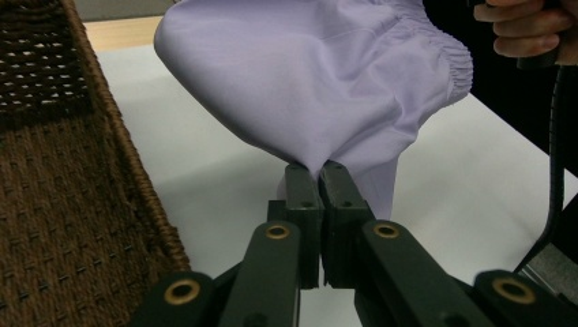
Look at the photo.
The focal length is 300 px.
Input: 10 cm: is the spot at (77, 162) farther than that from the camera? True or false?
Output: True
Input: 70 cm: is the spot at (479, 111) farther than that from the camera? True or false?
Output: False
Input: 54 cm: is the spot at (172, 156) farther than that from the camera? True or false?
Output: False
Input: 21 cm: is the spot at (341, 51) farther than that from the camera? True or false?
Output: False
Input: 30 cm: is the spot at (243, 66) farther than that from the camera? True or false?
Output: False
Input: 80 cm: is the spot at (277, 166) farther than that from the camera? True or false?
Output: False
